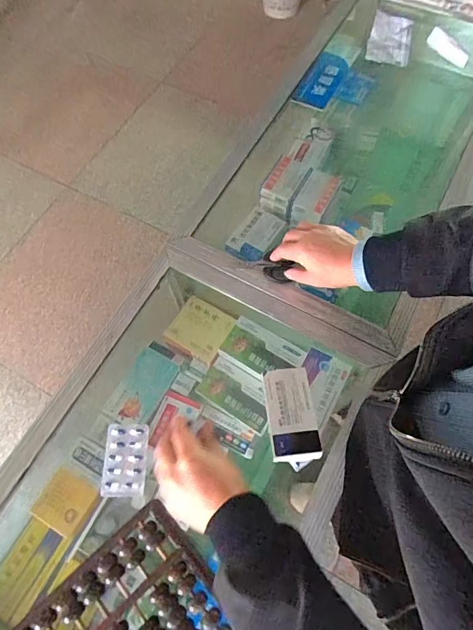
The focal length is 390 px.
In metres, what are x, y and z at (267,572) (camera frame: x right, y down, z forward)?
(0.027, 0.227, 0.343)

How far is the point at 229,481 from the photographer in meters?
0.409

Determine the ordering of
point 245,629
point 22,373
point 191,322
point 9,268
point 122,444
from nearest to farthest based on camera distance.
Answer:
point 245,629
point 122,444
point 191,322
point 22,373
point 9,268

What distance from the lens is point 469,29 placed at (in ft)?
2.865

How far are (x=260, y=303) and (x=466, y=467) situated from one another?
16.37 inches

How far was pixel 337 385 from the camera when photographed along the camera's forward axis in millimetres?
640

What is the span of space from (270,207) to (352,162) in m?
0.412

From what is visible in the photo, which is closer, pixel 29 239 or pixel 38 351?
pixel 38 351

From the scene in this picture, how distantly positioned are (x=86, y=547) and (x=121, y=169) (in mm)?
1599

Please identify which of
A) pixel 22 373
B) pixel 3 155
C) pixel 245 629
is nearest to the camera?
pixel 245 629

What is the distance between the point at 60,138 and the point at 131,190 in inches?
18.44

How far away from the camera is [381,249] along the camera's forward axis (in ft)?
1.496

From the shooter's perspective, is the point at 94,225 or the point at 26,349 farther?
the point at 94,225

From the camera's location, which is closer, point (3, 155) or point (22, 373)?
point (22, 373)

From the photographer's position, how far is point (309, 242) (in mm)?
528

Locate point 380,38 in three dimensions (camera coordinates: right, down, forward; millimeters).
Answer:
(305, -586, 824)

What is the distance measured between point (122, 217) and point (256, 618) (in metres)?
1.631

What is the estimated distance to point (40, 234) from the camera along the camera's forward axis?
5.493 ft

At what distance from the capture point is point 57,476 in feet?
2.113

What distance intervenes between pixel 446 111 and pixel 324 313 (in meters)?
1.070

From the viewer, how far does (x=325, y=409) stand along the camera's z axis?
62.4 cm

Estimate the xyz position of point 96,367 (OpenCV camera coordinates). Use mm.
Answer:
(-202, 76, 562)

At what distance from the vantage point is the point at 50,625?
1.404ft
